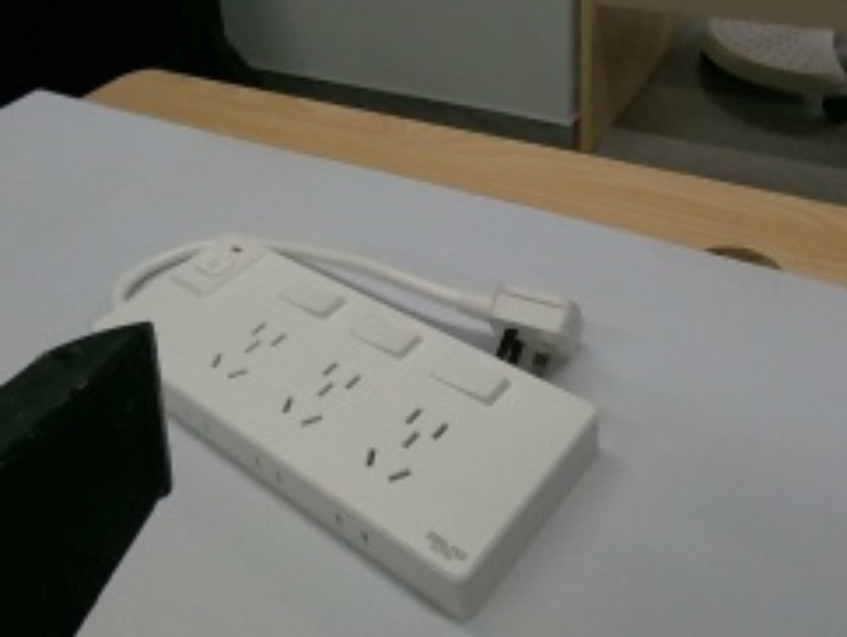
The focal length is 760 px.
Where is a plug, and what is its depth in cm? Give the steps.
Position in the image: (533, 316)
Edges: (490, 320), (578, 342)
Size in pixels = sqrt((578 - 490)^2 + (342 - 320)^2) = 91 px
Actual size: about 3.7 cm
Distance from the camera = focal length * actual size / size in pixels = 760 * 3.7 / 91 = 30.9 cm
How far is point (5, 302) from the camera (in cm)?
40.3
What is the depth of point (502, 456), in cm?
26.6
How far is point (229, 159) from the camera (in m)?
0.50
